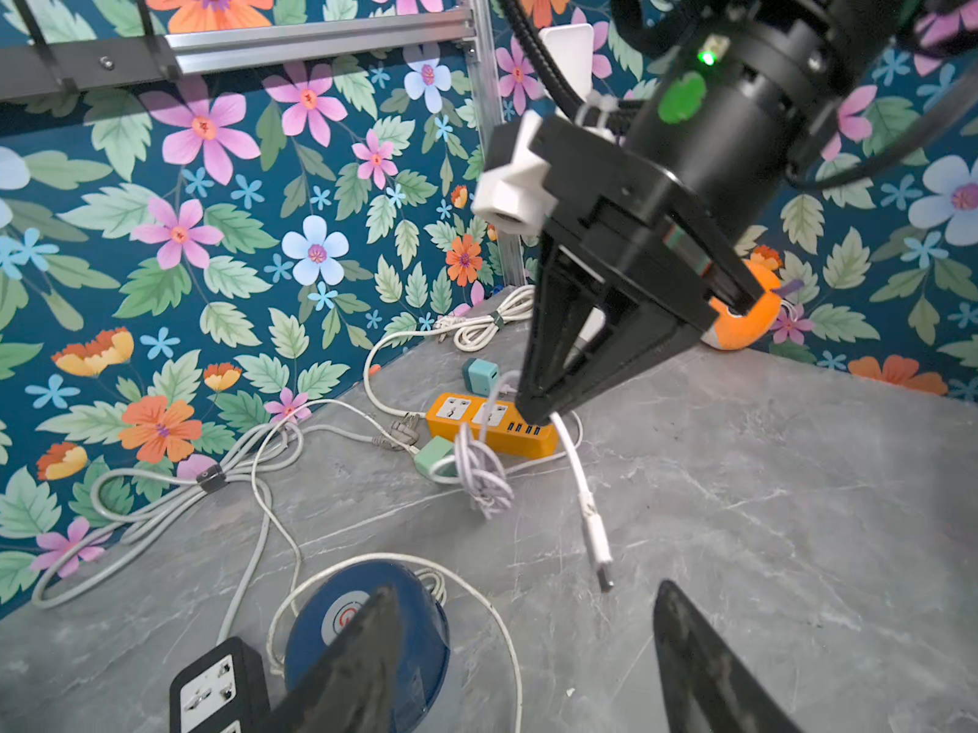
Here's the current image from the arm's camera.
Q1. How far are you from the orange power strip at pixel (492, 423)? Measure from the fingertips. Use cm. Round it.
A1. 38

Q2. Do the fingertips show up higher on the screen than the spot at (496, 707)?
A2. yes

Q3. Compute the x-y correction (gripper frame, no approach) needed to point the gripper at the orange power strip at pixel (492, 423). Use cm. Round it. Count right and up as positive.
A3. -5, -18

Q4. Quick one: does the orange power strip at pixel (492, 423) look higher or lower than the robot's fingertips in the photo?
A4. higher

